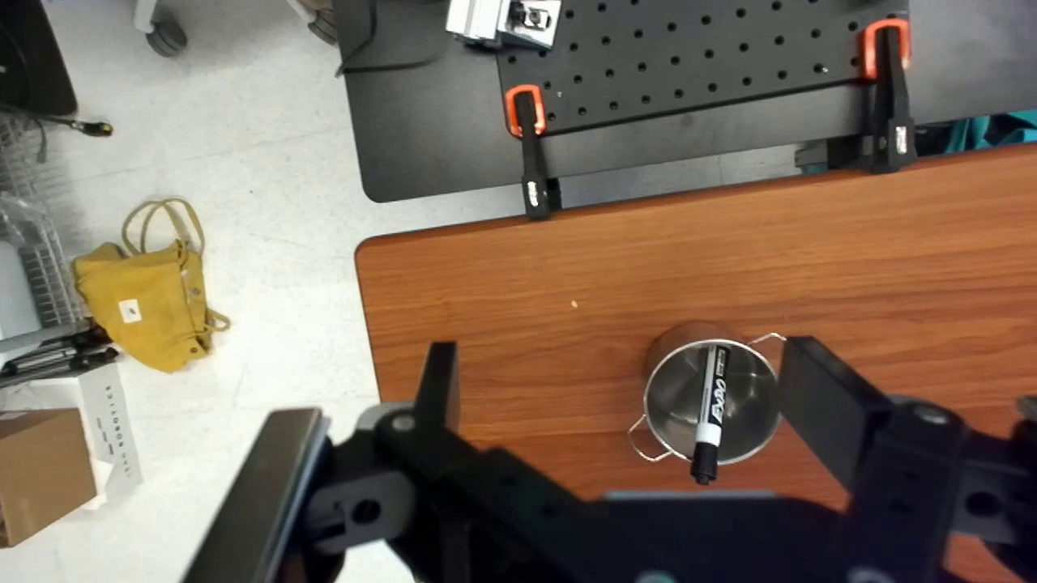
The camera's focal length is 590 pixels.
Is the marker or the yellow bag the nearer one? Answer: marker
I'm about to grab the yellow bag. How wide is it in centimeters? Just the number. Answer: 27.7
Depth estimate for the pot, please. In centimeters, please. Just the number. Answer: 46.9
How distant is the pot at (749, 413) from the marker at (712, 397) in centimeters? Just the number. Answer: 3.5
